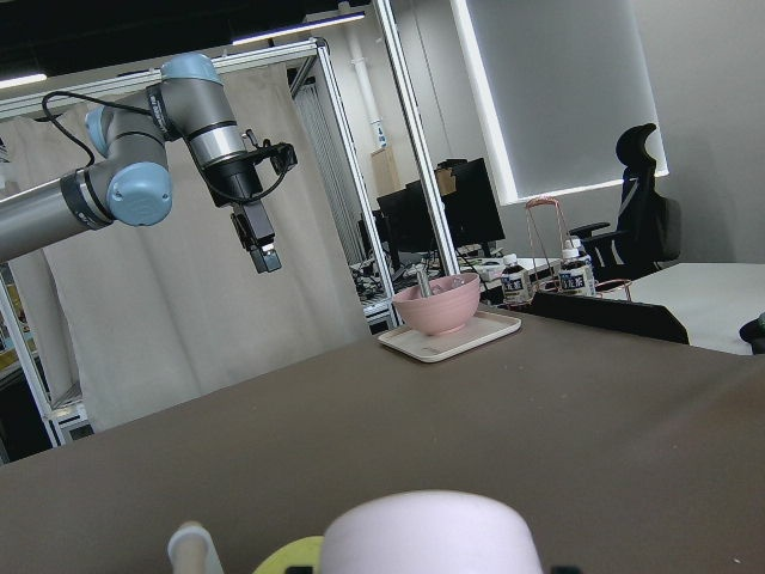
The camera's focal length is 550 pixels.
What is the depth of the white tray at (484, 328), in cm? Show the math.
Physical size ≈ 26.1 cm
Edge pixels: (393, 348), (520, 324)
Size in pixels = √((520 − 393)² + (348 − 324)²) = 129 px
Distance from the camera = focal length × physical size / size in pixels = 550 × 26.1 / 129 = 111.3 cm
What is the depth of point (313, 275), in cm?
191.6
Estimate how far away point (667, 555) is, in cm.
40.3
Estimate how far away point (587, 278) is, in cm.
109.4
